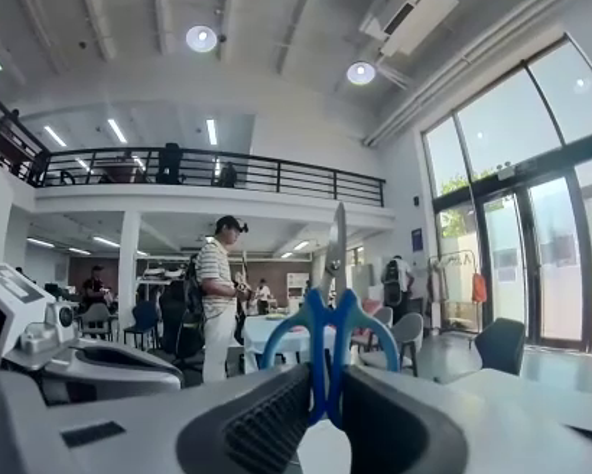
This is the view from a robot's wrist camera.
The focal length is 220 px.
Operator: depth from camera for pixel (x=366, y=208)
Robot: 4.60 m.
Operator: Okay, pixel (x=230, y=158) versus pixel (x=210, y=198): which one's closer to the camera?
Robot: Pixel (x=210, y=198).
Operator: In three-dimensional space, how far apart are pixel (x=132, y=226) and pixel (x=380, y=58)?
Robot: 5.65 m.
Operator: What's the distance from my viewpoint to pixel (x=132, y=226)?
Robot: 3.54 m.
